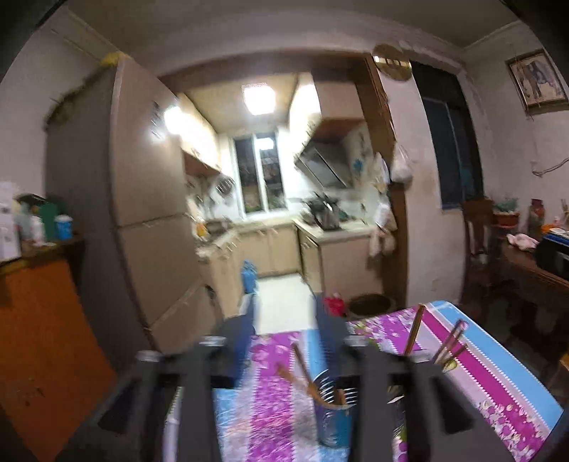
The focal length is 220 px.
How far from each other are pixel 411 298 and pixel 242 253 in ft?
7.415

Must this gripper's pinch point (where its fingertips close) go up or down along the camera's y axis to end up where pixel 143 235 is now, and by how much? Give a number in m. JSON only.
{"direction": "up", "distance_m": 0.061}

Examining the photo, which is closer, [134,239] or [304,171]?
[134,239]

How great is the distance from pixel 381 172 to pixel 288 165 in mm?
2266

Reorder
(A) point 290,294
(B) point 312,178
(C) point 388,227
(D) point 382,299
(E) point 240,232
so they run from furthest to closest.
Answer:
(B) point 312,178, (E) point 240,232, (A) point 290,294, (D) point 382,299, (C) point 388,227

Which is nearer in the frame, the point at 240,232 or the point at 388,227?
the point at 388,227

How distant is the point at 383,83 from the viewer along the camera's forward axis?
1.118 meters

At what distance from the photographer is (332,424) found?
0.212 meters

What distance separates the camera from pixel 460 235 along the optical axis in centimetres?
137.5

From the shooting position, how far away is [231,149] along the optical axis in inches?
127.71

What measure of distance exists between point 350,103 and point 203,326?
1834mm

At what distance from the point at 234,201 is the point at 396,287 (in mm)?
2635

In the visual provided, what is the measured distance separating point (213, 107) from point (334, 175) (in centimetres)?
163.9

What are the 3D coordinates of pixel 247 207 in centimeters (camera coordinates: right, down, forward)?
(-58.3, -56.8, 348.1)

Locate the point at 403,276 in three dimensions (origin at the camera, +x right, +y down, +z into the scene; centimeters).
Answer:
(87.0, 24.9, 141.7)

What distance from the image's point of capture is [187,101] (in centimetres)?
170.0

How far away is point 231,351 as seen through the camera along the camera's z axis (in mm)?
74

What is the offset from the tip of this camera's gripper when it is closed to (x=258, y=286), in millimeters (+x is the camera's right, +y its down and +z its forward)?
(-346, 575, 2800)

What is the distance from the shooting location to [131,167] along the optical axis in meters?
0.614

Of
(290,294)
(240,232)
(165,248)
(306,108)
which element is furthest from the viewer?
(240,232)

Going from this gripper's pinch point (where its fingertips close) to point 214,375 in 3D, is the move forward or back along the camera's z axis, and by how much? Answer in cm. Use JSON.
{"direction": "back", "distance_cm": 6.9}

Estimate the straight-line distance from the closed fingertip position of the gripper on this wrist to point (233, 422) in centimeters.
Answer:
36.3

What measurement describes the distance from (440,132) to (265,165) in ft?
8.781

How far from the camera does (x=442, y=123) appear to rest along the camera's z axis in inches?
50.40

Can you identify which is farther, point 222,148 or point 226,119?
point 222,148

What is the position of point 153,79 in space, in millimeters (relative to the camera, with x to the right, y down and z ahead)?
(-606, -757, 666)

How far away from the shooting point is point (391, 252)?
55.53 inches
